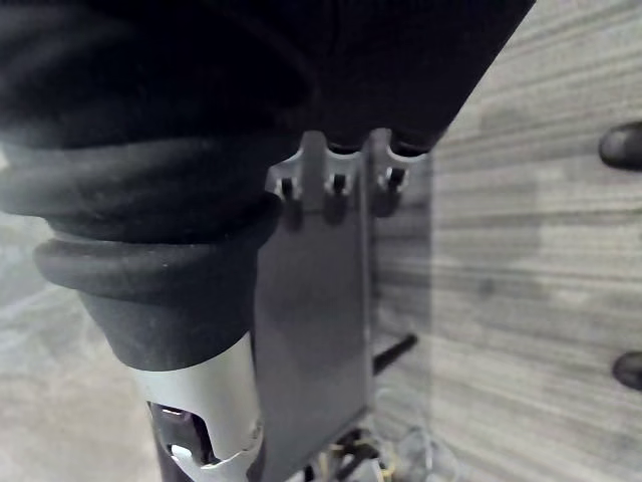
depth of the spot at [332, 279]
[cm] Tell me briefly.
Estimated at 46.9 cm.
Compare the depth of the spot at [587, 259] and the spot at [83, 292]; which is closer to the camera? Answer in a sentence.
The spot at [83, 292] is closer to the camera.
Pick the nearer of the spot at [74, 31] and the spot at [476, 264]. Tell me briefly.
Closer: the spot at [74, 31]
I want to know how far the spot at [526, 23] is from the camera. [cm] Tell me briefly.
Somewhere near 49.2 cm.
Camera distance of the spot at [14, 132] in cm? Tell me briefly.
Maybe 4.4 cm.
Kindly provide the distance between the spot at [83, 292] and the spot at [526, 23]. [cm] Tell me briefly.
Around 70.9 cm.
